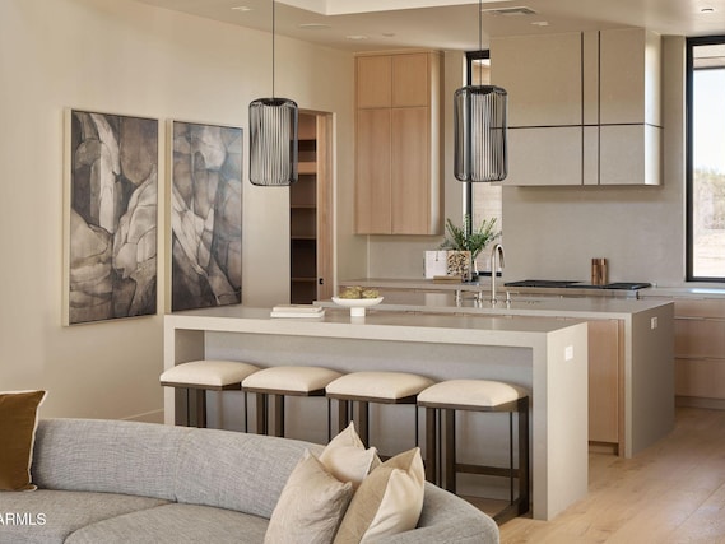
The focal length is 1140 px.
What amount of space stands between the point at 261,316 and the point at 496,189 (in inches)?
158

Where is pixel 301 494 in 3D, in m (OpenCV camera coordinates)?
(-0.17, 0.62, 3.20)

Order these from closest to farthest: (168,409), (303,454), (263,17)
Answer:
(303,454)
(168,409)
(263,17)

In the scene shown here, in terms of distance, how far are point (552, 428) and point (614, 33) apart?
4236 millimetres

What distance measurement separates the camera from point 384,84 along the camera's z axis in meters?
9.91

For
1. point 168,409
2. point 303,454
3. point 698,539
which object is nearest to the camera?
point 303,454

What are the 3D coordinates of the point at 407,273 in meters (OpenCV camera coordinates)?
(0.40, 0.01, 10.21)

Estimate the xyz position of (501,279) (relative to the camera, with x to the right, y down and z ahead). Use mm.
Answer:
(1166, 64, 9602)

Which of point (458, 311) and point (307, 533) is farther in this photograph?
point (458, 311)

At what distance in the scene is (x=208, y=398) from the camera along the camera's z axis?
6.73 m

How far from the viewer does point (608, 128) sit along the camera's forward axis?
875 cm

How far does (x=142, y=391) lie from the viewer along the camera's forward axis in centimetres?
772

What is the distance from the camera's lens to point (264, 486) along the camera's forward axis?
396cm

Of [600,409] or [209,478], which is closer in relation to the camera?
[209,478]

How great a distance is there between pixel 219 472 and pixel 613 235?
19.1ft

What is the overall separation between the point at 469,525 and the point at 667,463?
4022 millimetres

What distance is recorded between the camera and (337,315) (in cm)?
641

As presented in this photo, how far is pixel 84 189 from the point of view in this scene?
710cm

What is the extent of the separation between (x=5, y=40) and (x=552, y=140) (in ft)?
14.0

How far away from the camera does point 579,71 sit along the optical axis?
884 cm

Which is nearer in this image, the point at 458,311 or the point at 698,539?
the point at 698,539

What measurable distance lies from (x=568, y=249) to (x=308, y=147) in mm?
2602

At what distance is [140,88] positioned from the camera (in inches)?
298
